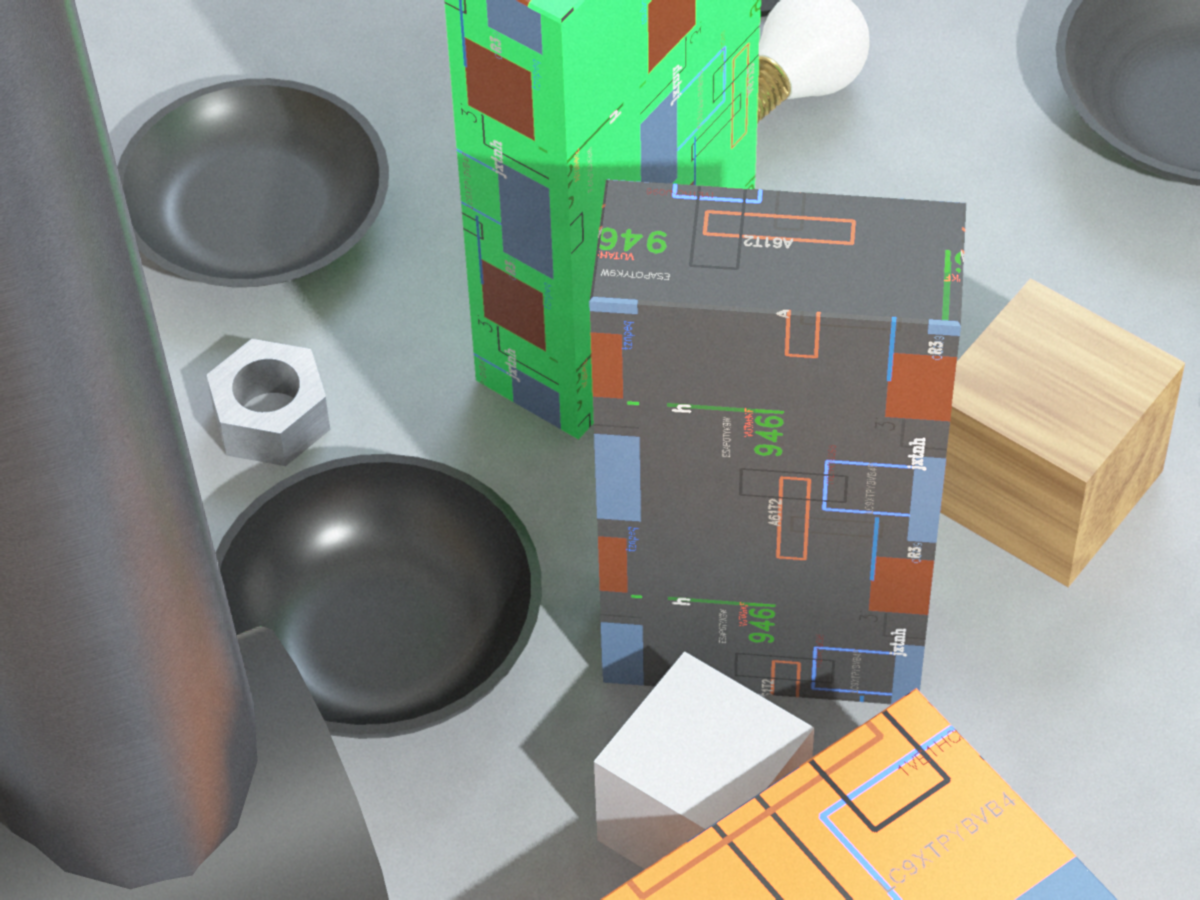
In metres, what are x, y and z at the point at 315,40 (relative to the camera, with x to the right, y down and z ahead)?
(-0.094, -0.135, 1.074)

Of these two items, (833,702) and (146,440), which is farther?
(833,702)

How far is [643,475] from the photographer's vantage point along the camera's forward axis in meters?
0.839

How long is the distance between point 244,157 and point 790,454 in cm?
28.4

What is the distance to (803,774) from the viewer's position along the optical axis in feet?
2.733

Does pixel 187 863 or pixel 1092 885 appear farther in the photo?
pixel 1092 885

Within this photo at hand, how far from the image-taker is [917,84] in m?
1.057

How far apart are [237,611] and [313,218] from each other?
0.513ft

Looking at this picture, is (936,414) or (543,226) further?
(543,226)

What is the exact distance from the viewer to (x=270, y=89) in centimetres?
104.1

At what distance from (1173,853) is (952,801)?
92 millimetres

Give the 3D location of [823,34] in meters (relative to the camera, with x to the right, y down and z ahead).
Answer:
(0.071, -0.131, 1.028)

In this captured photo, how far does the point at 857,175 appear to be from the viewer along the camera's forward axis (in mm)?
1034

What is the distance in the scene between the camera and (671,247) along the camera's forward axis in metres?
0.792

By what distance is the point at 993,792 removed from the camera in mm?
829

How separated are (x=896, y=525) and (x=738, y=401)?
0.210ft

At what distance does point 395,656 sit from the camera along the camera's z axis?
92.5 cm
